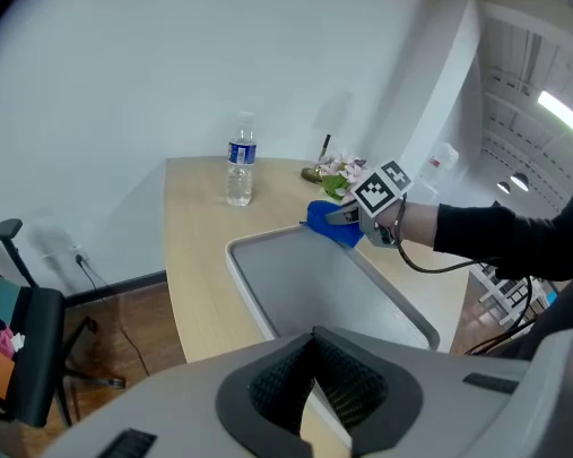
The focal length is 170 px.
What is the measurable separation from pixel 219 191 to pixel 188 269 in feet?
0.941

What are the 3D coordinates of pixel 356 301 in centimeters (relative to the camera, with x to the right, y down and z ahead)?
(12.6, 13.2, 27.6)

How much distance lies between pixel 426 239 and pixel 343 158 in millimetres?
286

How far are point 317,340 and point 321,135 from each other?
1.051 meters

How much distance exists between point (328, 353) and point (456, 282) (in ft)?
2.131

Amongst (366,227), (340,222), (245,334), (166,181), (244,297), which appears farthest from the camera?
(166,181)

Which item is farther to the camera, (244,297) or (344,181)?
(344,181)

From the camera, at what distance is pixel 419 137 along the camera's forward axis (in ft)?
3.239

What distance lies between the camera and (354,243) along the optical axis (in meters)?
0.352

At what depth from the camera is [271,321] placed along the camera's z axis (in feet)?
0.729

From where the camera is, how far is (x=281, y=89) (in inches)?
26.45

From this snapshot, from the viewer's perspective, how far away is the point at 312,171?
0.753m

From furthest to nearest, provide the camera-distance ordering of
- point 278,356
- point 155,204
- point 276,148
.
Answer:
1. point 276,148
2. point 155,204
3. point 278,356

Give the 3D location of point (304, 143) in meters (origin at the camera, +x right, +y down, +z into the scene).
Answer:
(0.091, -0.481, 0.905)

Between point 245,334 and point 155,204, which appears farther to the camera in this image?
point 155,204

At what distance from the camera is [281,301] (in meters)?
0.252

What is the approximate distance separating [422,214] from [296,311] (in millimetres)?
259

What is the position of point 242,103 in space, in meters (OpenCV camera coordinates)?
(-0.197, -0.531, 0.645)

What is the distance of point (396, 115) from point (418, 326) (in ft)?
4.498

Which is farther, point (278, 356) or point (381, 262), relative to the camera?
point (381, 262)

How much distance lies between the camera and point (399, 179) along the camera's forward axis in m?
0.241

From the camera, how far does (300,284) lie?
0.933 ft

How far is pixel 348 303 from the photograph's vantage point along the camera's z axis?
0.885 ft
